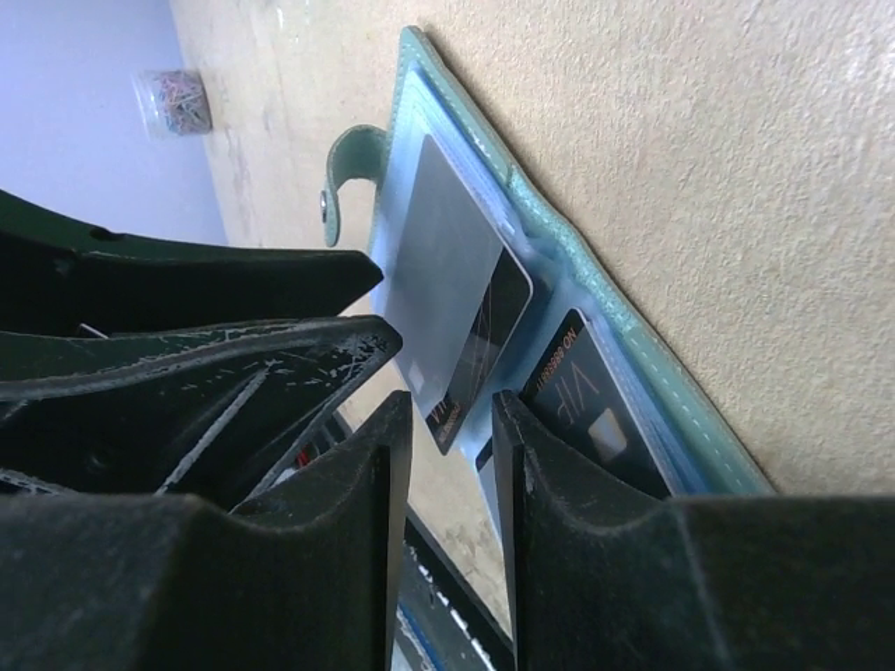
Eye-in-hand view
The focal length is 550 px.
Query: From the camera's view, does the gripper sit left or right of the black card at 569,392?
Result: left
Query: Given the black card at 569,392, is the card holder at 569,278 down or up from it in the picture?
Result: up
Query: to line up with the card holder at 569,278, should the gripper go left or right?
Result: right
